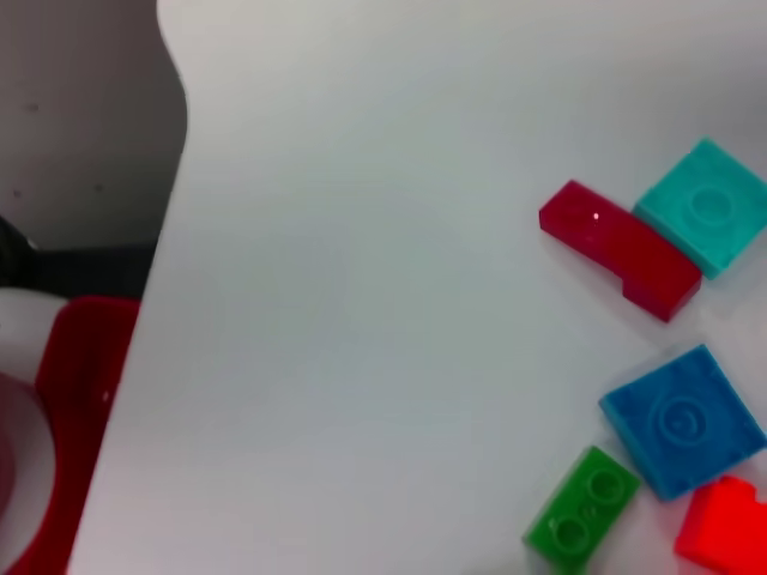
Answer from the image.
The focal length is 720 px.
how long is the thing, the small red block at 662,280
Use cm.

4.8 centimetres

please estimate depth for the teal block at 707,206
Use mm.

217 millimetres

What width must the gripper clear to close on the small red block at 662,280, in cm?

1.7 centimetres

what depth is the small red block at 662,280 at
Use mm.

209 millimetres

